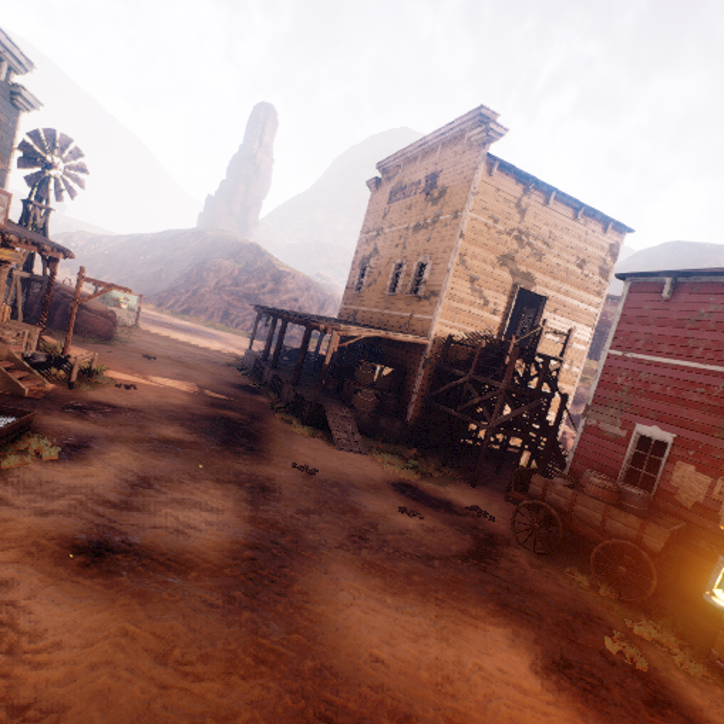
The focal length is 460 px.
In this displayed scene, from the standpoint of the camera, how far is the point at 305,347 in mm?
18344

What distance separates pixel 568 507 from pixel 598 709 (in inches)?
188

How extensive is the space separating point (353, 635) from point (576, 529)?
248 inches

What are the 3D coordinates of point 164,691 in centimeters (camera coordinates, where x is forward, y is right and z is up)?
(403, -181, -302)

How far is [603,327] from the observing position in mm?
46846

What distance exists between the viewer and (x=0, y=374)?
1074cm

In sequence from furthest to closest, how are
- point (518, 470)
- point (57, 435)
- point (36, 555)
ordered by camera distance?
point (518, 470), point (57, 435), point (36, 555)

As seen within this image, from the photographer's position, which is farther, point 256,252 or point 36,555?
point 256,252

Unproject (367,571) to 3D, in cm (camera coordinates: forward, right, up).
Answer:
(727, 9, -338)

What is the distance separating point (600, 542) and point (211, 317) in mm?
53784

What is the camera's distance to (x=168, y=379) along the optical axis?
57.7 feet

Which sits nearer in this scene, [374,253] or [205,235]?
[374,253]

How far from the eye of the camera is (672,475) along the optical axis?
34.7 feet

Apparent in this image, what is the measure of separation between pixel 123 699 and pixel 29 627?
1.29 m

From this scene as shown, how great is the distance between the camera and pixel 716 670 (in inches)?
281

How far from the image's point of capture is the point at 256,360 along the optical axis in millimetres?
25236

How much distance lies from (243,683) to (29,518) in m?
3.91

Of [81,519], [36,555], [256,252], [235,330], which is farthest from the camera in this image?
[256,252]

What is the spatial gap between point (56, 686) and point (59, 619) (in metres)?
0.86

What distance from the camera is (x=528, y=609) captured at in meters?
7.52

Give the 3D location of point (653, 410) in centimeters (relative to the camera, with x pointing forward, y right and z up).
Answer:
(1130, 712, -119)

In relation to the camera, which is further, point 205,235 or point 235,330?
point 205,235

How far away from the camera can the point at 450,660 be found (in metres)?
5.64
